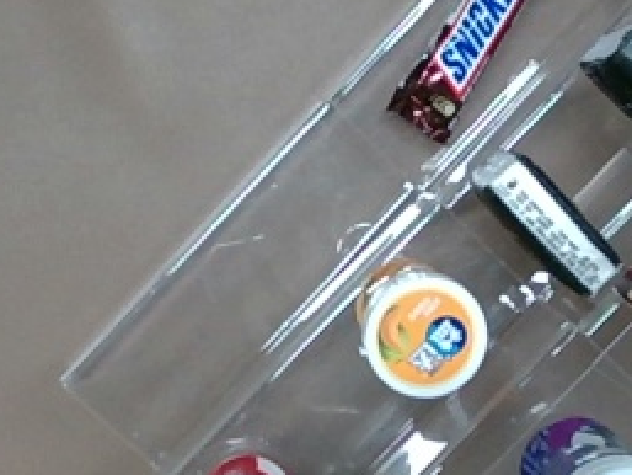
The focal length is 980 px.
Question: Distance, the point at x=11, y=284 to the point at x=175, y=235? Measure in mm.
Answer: About 100 mm.

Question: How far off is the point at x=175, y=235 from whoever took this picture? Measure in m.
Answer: About 0.568 m.

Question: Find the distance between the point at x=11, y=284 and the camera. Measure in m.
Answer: About 0.568 m.

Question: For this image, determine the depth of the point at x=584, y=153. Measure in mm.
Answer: About 561 mm.

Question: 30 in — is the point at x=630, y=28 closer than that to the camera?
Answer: Yes.

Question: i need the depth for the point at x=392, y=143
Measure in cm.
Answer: About 56.2 cm.

